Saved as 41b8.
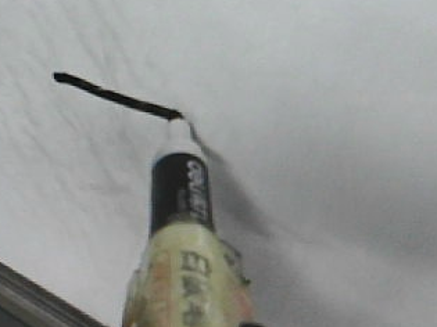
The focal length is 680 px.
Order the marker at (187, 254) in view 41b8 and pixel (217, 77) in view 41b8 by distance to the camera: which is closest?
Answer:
marker at (187, 254) in view 41b8
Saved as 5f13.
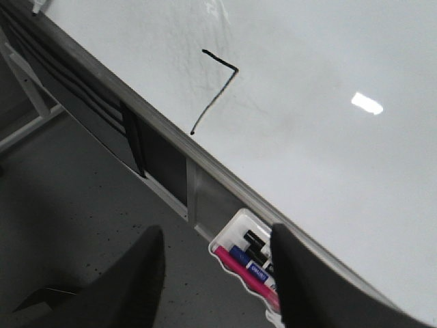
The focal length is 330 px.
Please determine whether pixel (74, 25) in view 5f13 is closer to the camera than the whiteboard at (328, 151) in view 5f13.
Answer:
no
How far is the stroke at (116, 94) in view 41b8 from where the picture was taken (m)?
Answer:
0.20
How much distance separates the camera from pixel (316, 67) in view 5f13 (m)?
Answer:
0.29
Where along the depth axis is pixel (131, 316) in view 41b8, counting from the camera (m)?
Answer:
0.13
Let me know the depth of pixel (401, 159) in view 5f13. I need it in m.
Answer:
0.28
